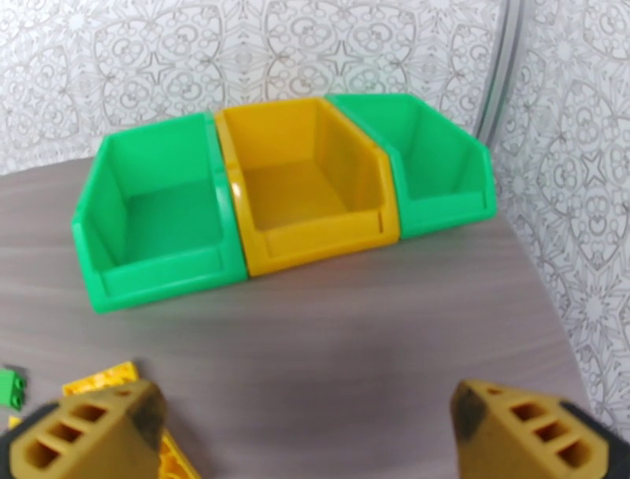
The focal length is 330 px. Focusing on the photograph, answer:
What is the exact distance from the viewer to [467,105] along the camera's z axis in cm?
41.3

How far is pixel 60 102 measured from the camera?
1.146 ft

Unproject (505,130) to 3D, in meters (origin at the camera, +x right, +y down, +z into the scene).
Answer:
(0.287, -0.164, 0.403)

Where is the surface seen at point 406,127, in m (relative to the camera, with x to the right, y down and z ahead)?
(0.114, -0.137, 0.371)

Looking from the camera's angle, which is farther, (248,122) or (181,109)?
(181,109)

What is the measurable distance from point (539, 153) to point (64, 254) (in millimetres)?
568

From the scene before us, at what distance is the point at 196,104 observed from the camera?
39.7 cm

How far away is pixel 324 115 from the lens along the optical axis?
31.4cm

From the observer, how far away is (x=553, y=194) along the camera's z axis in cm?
31.9

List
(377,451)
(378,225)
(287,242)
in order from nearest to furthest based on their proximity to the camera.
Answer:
(377,451)
(287,242)
(378,225)

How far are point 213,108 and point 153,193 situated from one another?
154 mm

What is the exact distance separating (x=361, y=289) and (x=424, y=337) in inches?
2.44

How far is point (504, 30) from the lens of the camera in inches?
12.19

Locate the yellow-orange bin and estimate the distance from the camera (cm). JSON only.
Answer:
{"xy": [303, 181], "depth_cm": 34.4}

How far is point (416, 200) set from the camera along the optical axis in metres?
0.255

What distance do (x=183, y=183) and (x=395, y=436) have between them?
0.996 ft

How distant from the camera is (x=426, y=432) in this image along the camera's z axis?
0.172m

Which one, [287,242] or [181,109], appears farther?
[181,109]
